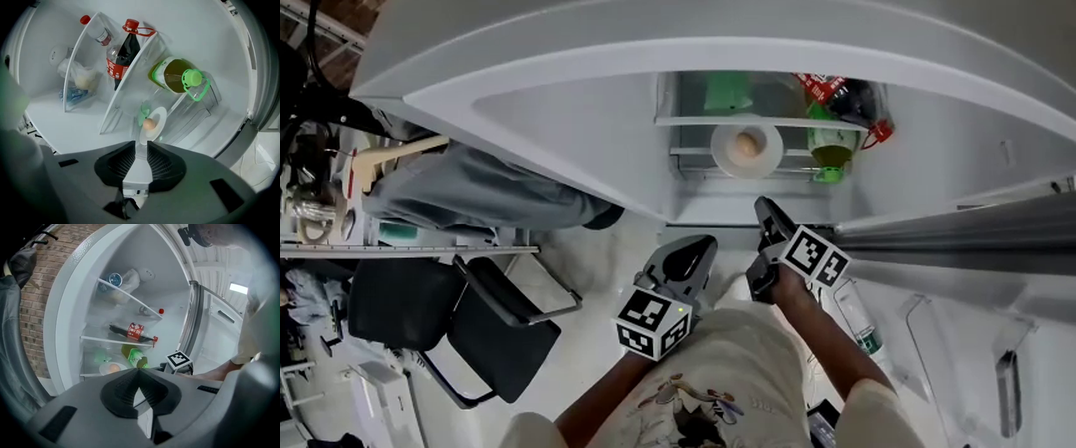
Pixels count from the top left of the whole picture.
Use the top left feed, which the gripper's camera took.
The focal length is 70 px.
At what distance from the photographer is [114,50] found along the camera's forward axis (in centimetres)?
13.8

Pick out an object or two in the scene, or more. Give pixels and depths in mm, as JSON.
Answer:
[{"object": "plate", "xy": [161, 114], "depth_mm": 220}, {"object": "egg", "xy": [150, 125], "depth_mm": 215}]

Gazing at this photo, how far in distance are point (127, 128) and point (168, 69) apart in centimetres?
36.1

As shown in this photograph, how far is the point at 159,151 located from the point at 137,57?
0.197 m

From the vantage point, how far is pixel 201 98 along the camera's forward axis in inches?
4.90

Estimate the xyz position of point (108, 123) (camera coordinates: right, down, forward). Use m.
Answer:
(-0.177, 0.069, 0.335)

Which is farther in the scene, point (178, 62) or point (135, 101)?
point (135, 101)

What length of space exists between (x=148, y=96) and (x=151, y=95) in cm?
3.5

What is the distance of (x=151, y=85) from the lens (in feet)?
1.421

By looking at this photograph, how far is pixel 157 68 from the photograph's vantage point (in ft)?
0.627

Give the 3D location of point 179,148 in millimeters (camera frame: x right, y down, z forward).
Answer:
(53, 52, 74)

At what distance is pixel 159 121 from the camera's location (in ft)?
0.684

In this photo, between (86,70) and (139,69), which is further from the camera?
(139,69)

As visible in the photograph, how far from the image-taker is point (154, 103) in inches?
14.77

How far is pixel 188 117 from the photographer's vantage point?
0.672ft

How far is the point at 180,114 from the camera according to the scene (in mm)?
204

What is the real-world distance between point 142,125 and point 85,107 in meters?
0.334

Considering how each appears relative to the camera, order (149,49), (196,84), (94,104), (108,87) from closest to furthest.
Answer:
(196,84), (149,49), (94,104), (108,87)
